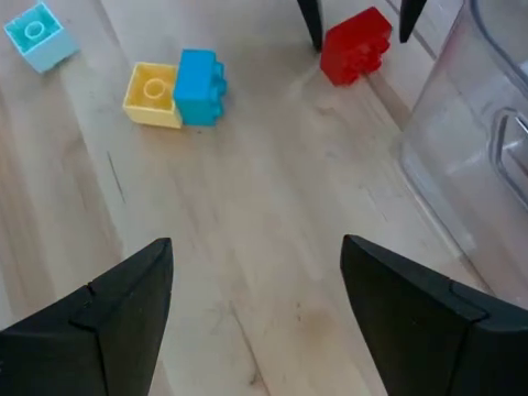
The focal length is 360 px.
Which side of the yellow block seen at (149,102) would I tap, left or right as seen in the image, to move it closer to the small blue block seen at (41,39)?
Right
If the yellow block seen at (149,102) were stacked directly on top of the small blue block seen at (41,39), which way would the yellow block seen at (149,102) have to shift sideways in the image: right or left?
Left
